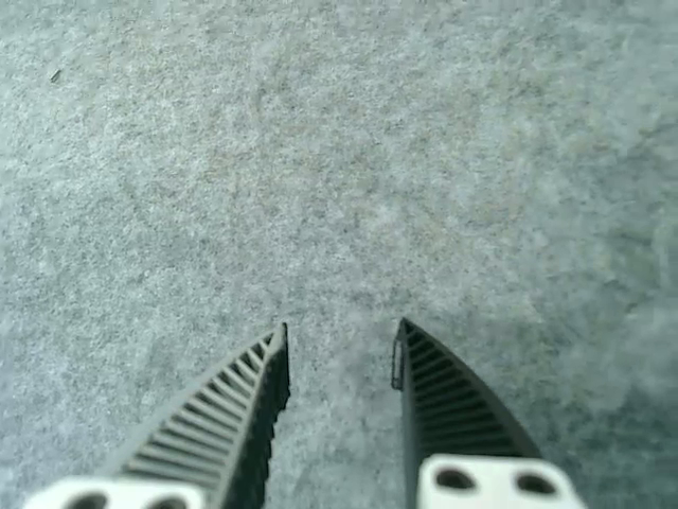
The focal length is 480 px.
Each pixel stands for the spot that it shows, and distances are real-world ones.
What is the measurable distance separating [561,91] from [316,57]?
100 millimetres

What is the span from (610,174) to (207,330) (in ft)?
0.492

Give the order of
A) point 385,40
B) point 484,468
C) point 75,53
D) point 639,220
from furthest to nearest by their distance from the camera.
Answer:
1. point 75,53
2. point 385,40
3. point 639,220
4. point 484,468

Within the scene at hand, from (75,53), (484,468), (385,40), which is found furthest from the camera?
(75,53)

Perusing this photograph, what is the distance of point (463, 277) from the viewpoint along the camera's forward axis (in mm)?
160

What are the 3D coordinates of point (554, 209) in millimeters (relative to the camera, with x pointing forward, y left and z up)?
(158, -72, 16)

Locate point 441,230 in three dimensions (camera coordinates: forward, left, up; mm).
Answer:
(167, -36, 9)

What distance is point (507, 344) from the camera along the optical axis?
0.492ft

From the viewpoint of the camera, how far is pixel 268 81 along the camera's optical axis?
0.211 meters

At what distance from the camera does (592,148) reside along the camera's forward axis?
16.1 cm

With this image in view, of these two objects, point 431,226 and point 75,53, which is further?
point 75,53

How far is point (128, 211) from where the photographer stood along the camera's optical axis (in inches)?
8.27

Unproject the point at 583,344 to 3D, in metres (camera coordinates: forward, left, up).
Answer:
(0.144, -0.074, -0.026)

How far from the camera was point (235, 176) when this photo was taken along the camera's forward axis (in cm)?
20.0

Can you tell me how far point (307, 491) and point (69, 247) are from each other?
0.483 feet

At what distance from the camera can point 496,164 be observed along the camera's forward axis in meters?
0.169

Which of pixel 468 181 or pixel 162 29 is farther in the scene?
pixel 162 29

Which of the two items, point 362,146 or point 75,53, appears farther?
point 75,53

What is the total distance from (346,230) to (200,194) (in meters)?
0.068

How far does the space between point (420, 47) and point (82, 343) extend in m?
0.180

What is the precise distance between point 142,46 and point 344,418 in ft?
0.677

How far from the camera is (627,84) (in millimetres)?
164

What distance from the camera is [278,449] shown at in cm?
15.9
